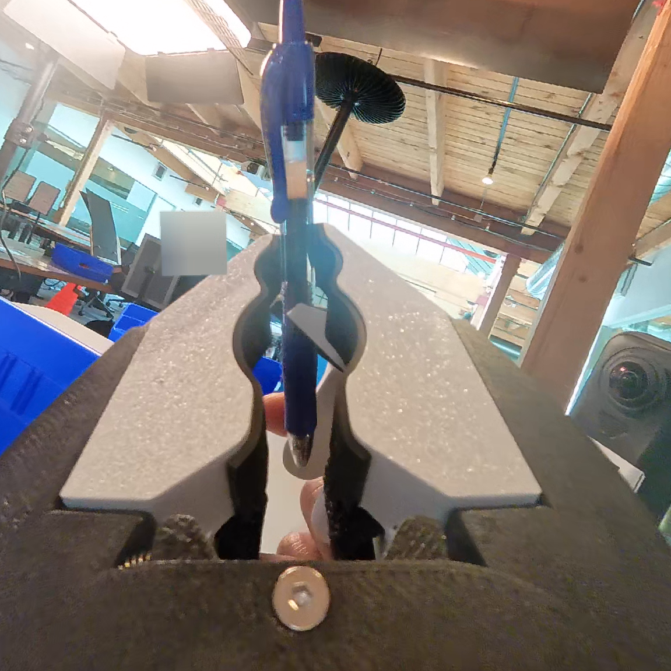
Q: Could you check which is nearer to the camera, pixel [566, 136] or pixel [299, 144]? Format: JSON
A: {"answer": "pixel [299, 144]"}
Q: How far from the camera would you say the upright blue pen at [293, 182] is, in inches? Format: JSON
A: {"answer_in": 4.6}
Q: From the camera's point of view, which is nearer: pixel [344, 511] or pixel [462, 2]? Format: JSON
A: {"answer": "pixel [344, 511]"}
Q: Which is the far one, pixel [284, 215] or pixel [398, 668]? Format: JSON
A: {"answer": "pixel [284, 215]"}
